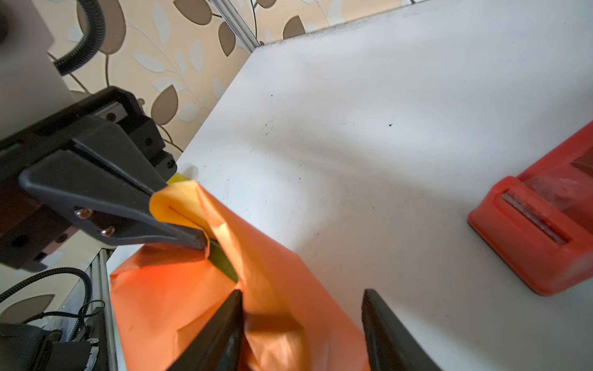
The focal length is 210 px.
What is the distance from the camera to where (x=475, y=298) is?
0.484 feet

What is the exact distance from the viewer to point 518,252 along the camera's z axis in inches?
4.94

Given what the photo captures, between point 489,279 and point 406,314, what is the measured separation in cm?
6.4

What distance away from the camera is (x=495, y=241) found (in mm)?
144

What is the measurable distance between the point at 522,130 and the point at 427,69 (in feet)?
0.43

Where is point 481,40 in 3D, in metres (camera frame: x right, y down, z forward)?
(0.220, -0.161, 0.237)

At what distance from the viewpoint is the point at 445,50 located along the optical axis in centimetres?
26.0

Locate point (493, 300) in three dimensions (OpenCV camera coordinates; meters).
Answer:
(0.137, 0.075, 0.142)

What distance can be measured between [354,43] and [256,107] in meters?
0.23

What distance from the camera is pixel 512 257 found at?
13.6cm

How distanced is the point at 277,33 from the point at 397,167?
58.4cm

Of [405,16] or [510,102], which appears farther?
[405,16]

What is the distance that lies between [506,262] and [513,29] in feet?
0.81

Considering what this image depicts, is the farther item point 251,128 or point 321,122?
point 251,128

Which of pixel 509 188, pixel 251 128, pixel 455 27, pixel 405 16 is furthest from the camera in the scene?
pixel 251 128

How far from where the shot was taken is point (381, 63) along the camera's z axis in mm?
315

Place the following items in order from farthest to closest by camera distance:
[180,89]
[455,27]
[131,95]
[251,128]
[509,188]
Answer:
[180,89], [251,128], [455,27], [131,95], [509,188]

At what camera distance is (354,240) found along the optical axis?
216 millimetres

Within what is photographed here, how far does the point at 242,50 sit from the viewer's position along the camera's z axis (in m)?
0.71

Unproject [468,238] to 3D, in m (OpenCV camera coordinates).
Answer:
(0.139, 0.040, 0.164)

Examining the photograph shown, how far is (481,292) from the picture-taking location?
147 mm

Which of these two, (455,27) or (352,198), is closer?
(352,198)

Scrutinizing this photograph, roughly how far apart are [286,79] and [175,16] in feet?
1.28
